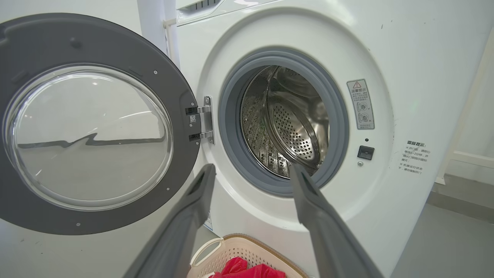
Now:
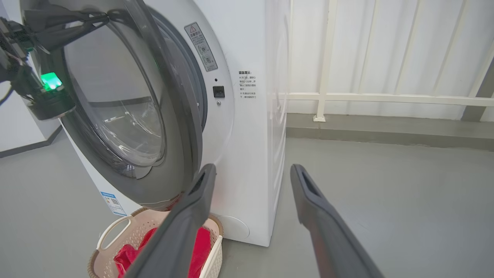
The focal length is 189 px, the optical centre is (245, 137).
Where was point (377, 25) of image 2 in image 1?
out of view
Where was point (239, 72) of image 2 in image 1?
[408, 142]
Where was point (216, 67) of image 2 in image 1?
[372, 127]
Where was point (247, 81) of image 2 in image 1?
[416, 154]
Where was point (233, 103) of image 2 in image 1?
[383, 170]
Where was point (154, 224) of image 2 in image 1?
[238, 253]
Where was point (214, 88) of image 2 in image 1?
[361, 147]
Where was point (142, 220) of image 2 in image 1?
[229, 245]
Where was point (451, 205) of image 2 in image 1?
out of view
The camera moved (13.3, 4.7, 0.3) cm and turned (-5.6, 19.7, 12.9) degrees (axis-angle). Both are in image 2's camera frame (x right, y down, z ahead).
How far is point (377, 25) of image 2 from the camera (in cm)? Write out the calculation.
In image 1: out of view, so can't triangulate
Depth by eye ≈ 91.6 cm
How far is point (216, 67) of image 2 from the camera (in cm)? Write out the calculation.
In image 1: (372, 127)
Lens distortion: small
Corrected for the turn = (372, 127) rotated by (5.6, -19.7, -12.9) degrees = (288, 93)
Disparity in x = 288 − 216 = 72 px
Pixels from centre = 288 − 245 = 43 px
Depth = (focal length × move right − pixels from centre × move ahead) / disparity = (189 × 13.3 − 43 × 0.3) / 72 = (2513.7 − 12.9) / 72 = 2500.8 / 72 = 34.7 cm
